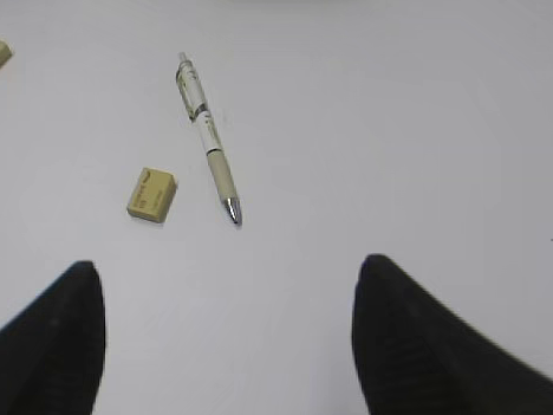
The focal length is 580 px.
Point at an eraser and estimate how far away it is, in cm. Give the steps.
Pixel: (154, 192)
Endpoints: (144, 217), (161, 172)
Apparent span = sqrt((161 - 144)**2 + (217 - 172)**2) = 48 px
Physical span ~ 3.2 cm
Distance from the camera = focal length * physical span / apparent span = 580 * 3.2 / 48 = 38.7 cm
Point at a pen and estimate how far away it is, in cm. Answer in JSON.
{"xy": [188, 79], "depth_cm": 42.1}
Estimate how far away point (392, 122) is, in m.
0.41
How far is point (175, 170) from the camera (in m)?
0.39
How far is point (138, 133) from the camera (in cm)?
40.9
